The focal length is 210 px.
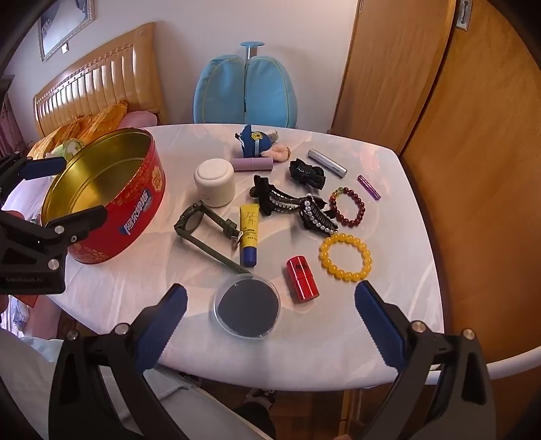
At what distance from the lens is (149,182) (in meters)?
0.270

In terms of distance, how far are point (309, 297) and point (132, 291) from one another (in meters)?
0.237

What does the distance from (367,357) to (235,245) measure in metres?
0.230

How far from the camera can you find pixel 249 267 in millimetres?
262

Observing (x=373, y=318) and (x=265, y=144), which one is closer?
(x=373, y=318)

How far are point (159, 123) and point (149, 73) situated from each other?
33.9 centimetres

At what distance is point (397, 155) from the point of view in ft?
1.509

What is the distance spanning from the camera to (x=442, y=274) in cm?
28.2

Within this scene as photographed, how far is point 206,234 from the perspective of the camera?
285mm

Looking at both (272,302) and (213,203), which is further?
(213,203)

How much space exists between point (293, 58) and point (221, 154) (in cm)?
87.4

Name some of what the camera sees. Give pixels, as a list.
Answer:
- yellow bracelet (345,257)
- red tin (112,200)

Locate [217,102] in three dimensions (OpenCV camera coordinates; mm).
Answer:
(-225, -501, 717)

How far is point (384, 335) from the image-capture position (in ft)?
0.236

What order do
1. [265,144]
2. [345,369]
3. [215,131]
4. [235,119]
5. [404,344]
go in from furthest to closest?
[235,119] → [215,131] → [265,144] → [345,369] → [404,344]

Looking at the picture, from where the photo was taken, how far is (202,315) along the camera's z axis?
0.223m

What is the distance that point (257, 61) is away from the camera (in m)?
0.622

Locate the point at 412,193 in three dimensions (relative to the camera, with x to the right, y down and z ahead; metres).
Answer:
(0.292, -0.067, 0.358)
